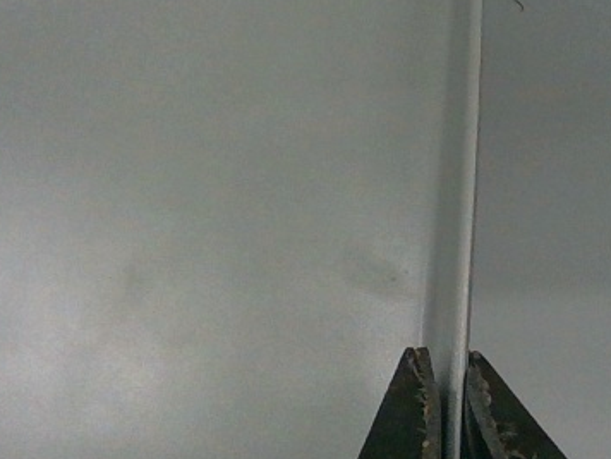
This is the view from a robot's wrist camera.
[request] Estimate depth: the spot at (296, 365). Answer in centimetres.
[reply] 11.6
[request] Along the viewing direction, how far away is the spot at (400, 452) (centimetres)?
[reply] 7.6
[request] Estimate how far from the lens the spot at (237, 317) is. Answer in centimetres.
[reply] 12.4
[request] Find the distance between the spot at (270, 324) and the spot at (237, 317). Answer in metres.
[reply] 0.007
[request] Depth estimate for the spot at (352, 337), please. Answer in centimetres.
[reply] 11.5
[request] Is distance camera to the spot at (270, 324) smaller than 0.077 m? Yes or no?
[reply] no
